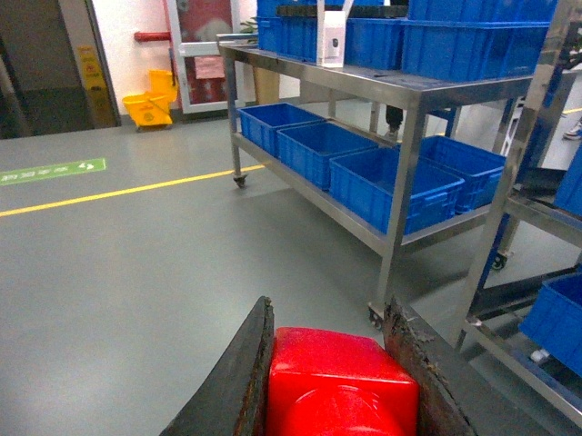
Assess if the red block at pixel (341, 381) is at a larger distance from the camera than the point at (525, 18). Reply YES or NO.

NO

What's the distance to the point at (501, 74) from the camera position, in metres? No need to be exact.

Maybe 1.2 m.

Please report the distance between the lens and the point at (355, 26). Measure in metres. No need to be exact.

Depth: 1.4 m.

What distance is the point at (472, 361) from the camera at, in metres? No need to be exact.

Estimated at 1.3 m.

